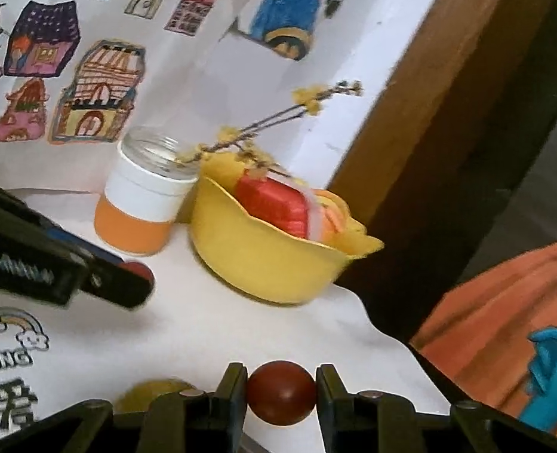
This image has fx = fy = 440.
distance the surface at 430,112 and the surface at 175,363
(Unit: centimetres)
Best guess: 41.3 centimetres.
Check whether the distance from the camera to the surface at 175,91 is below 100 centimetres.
Yes
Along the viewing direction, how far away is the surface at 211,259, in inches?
Maybe 17.7 inches.
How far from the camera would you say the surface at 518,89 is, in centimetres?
It's about 63.6 centimetres away.
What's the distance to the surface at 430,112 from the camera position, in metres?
Maybe 0.521 metres.
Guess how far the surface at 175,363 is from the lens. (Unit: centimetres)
Depth: 32.5 centimetres.
